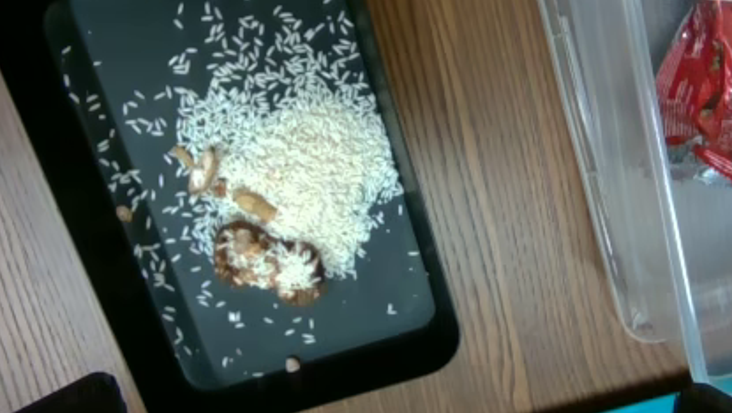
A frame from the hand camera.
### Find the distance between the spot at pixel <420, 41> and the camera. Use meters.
0.330 m

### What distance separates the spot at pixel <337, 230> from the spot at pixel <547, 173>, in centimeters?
13.3 cm

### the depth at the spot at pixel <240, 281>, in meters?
0.340 m

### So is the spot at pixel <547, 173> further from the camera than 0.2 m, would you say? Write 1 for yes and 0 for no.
1

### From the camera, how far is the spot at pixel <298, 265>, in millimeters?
339 mm

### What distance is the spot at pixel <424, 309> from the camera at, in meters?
0.362 m

